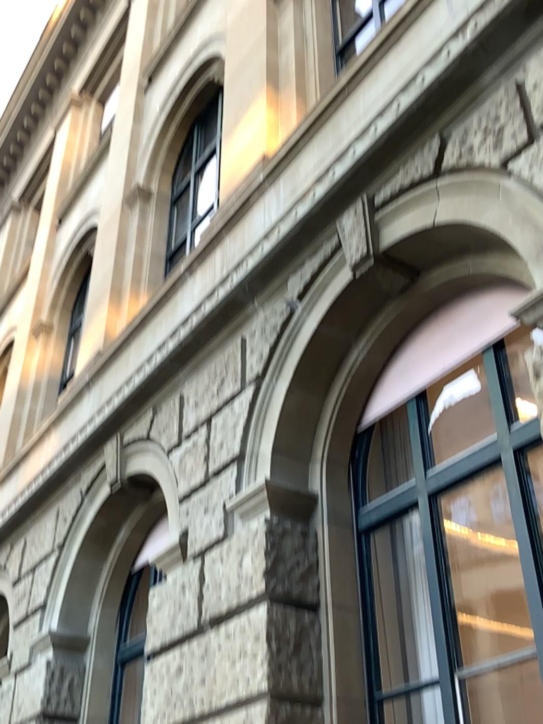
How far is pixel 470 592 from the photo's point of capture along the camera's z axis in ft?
13.9

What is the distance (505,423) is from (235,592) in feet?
6.16

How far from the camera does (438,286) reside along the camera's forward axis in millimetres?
4827

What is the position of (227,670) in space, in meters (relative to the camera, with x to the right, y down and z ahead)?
(-0.25, 1.73, 4.65)

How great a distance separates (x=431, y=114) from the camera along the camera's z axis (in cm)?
474

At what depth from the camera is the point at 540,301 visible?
11.7 feet

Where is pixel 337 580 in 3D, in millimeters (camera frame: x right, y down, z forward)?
(375, 1248, 4751)

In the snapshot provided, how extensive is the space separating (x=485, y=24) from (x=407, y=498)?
257 centimetres

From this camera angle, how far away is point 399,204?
4.76 meters

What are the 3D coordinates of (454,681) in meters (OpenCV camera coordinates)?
(0.90, 1.57, 4.07)

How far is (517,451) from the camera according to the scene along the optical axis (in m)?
4.02

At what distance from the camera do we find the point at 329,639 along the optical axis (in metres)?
4.56

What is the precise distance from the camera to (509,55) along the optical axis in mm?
4236

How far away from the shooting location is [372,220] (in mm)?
4995
